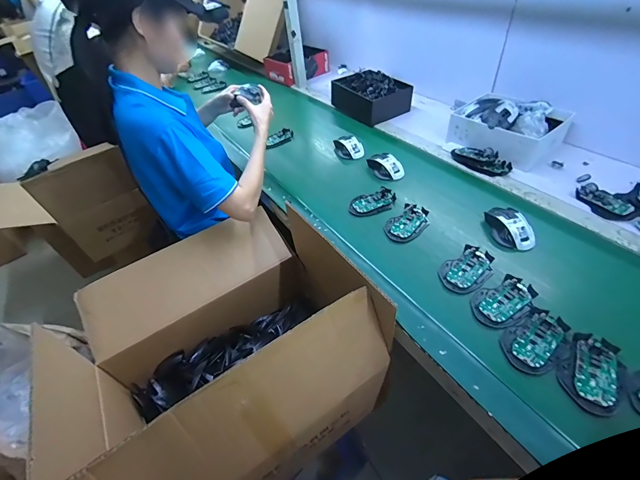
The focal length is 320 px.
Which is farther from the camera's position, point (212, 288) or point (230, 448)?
point (212, 288)

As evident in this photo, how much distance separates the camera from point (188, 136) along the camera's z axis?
68.7cm

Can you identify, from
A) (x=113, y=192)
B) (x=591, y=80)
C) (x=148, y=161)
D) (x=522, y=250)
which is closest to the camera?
(x=522, y=250)

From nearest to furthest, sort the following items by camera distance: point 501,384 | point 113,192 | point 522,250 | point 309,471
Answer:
point 501,384 < point 522,250 < point 309,471 < point 113,192

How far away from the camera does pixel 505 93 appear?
0.991 m

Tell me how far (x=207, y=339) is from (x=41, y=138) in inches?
72.34

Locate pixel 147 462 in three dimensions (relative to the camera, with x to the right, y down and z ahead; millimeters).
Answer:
(-233, 300, 429)

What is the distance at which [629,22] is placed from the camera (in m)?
0.677

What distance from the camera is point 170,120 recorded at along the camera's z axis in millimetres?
667

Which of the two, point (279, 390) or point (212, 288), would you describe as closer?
point (279, 390)

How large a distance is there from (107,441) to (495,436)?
631mm

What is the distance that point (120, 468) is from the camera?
0.413 m

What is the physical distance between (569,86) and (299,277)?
0.871m

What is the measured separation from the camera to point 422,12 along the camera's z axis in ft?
3.361

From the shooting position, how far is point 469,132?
87.0 cm

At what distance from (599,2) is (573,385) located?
796 millimetres

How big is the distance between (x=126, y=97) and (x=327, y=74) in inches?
38.73

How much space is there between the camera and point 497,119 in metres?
0.828

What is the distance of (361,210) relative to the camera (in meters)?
0.755

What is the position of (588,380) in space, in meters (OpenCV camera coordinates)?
(0.372, 0.195, 0.449)

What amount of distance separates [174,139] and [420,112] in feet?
2.677

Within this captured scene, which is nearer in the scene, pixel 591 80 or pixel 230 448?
pixel 230 448

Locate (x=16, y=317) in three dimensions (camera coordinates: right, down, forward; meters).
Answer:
(-1.474, 0.378, 1.536)
